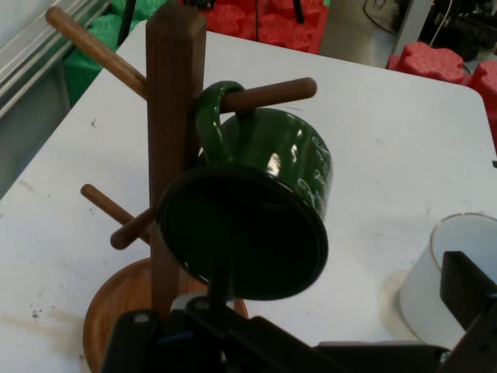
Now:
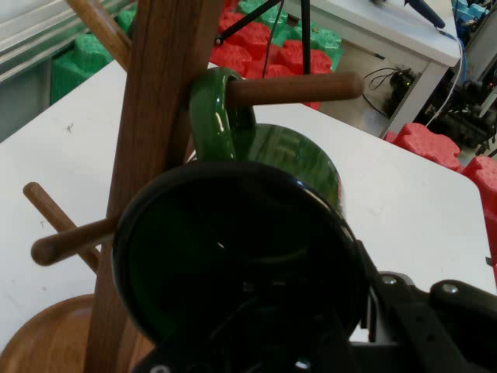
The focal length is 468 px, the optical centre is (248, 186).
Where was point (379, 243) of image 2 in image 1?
[387, 169]
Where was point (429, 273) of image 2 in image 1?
[436, 187]
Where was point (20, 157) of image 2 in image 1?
[59, 158]
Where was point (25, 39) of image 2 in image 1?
[35, 49]
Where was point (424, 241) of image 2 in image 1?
[430, 158]
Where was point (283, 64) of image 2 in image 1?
[275, 13]
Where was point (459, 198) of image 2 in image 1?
[462, 110]
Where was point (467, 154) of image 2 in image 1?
[485, 55]
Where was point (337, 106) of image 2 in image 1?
[341, 35]
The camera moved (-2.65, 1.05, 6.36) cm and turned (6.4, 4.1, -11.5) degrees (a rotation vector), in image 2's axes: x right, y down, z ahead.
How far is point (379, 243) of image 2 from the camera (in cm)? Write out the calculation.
Match in image 1: (387, 169)
Lens distortion: small
Corrected for the turn = (387, 169) rotated by (-6.4, -4.1, 11.5) degrees = (347, 245)
Disparity in x = 347 - 379 = -32 px
Pixels from centre = 347 - 248 = 99 px
Depth = (focal length · move right - pixels from centre · move ahead) / disparity = (468 · (-2.65) - 99 · 6.36) / (-32) = (-1240.2 - 629.64) / (-32) = -1869.84 / (-32) = 58.4 cm
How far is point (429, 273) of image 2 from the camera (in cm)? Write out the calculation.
Match in image 1: (436, 187)
Lens distortion: small
Corrected for the turn = (436, 187) rotated by (-6.4, -4.1, 11.5) degrees = (391, 272)
Disparity in x = 391 - 429 = -38 px
Pixels from centre = 391 - 248 = 143 px
Depth = (focal length · move right - pixels from centre · move ahead) / disparity = (468 · (-2.65) - 143 · 6.36) / (-38) = (-1240.2 - 909.48) / (-38) = -2149.68 / (-38) = 56.6 cm
